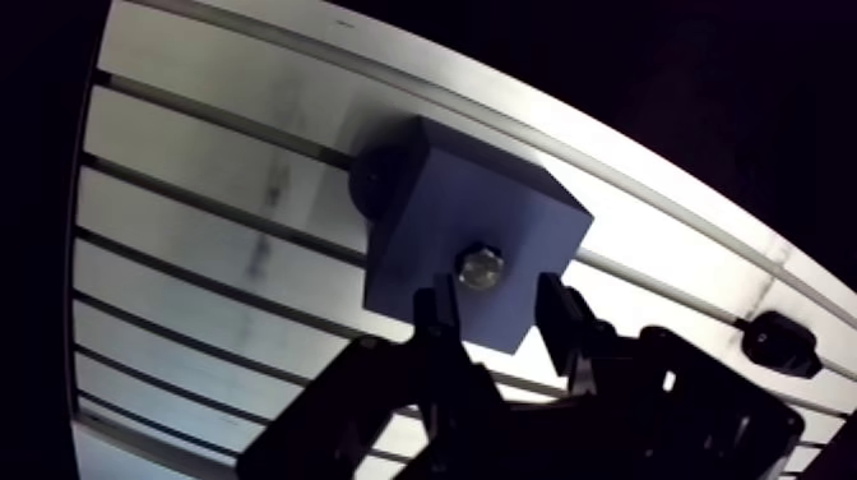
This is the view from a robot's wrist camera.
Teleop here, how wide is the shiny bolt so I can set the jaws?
Roughly 1.9 centimetres.
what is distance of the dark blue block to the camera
Roughly 19.0 centimetres.
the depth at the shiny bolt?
Roughly 19.4 centimetres.
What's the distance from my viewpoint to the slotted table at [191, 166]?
Roughly 24.6 centimetres.
